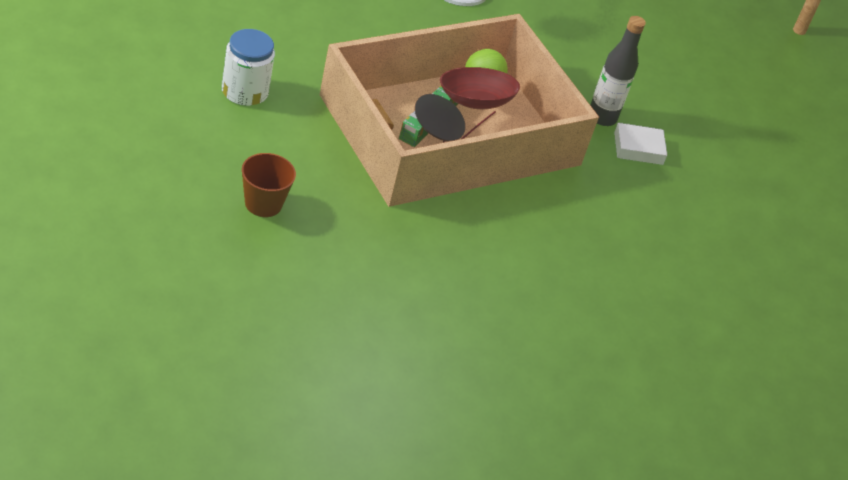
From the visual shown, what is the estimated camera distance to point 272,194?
2517 millimetres

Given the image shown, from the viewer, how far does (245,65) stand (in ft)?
8.799

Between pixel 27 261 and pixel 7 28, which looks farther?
pixel 7 28

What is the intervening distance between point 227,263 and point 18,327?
1.159 ft

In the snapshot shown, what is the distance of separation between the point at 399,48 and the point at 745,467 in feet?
3.233

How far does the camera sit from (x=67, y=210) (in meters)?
2.495

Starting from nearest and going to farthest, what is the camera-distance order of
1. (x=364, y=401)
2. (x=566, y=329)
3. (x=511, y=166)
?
1. (x=364, y=401)
2. (x=566, y=329)
3. (x=511, y=166)

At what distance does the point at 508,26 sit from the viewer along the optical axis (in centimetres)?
289.7

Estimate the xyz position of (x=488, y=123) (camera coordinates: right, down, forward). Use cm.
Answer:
(12.0, -21.7, 284.6)

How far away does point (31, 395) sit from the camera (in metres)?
2.229

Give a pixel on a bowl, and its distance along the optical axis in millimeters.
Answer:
[479,87], 2786 millimeters

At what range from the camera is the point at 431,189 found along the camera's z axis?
8.744 feet

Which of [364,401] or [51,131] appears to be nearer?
[364,401]

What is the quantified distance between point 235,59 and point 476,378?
73.0cm

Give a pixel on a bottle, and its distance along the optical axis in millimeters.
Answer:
[618,75], 2823 millimeters

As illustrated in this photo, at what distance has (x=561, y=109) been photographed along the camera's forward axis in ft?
9.245

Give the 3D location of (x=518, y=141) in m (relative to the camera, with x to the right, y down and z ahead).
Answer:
(0.166, -0.173, 2.679)

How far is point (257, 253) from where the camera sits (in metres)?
2.510

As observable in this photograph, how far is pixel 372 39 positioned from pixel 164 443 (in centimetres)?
90.2
